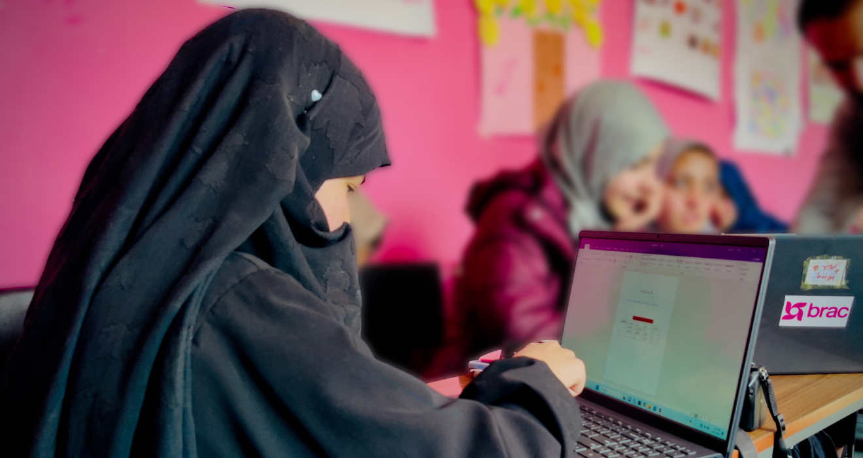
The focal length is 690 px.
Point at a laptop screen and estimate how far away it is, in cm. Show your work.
Pixel: (665, 325)
Edges: (579, 252), (736, 385)
Apparent size = sqrt((736 - 579)^2 + (385 - 252)^2) = 206 px
Physical size ≈ 31.0 cm
Distance = focal length * physical size / apparent size = 690 * 31.0 / 206 = 103.8 cm
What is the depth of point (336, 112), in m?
0.965
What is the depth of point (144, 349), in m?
0.811
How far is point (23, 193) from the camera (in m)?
1.415
